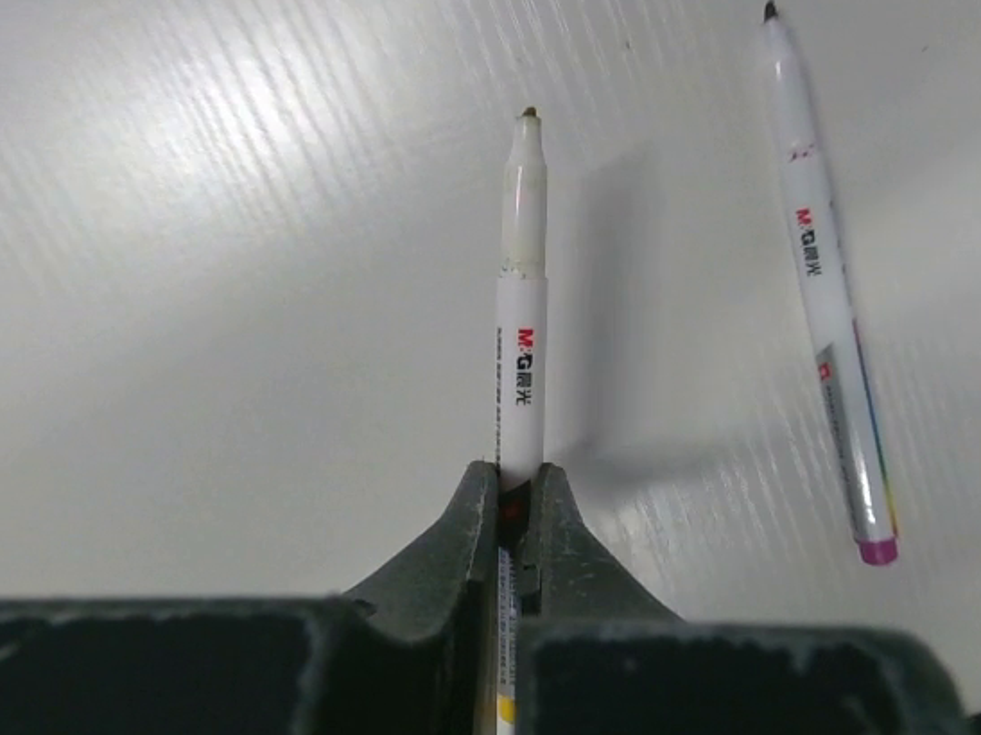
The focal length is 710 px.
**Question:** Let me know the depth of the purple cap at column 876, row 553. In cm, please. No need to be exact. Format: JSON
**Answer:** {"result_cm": 17}

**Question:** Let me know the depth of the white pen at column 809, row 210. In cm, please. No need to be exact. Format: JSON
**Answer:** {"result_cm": 15}

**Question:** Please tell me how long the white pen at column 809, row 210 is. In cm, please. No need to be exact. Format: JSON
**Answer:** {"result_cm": 13}

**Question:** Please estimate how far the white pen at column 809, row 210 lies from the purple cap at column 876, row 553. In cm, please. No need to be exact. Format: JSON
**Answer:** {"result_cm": 8}

